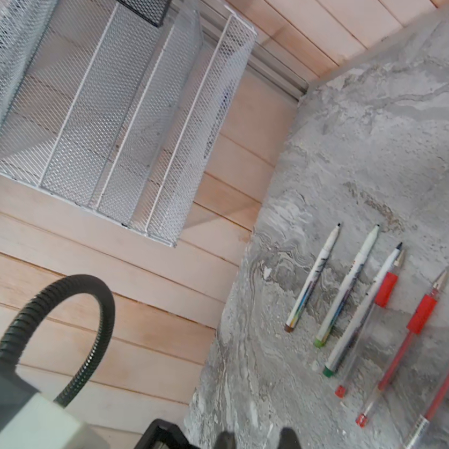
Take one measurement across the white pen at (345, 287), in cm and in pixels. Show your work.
True size ≈ 13.4 cm
Edges: (317, 346), (376, 225)
Apparent size = √((376 − 317)² + (346 − 225)²) = 135 px
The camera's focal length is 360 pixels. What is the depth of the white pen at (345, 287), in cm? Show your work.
Depth = focal length × true size ÷ apparent size = 360 × 13.4 ÷ 135 = 35.7 cm
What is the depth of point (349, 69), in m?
0.548
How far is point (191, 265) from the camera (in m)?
0.638
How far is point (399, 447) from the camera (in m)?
0.267
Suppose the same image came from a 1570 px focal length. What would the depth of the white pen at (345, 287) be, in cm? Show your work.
Depth = focal length × true size ÷ apparent size = 1570 × 13.4 ÷ 135 = 155.8 cm
